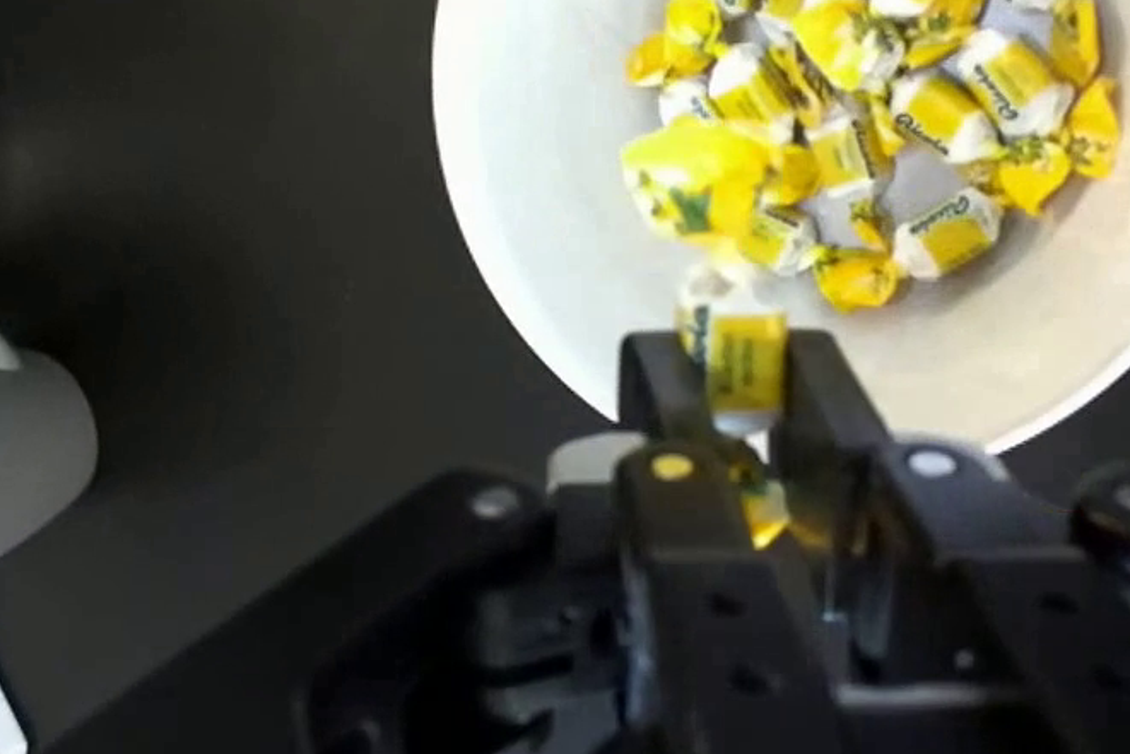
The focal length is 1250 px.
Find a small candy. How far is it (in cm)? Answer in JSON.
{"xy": [1004, 70], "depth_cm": 27.3}
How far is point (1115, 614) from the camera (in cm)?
9.7
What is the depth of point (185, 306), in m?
0.44
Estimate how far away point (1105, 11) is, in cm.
26.8
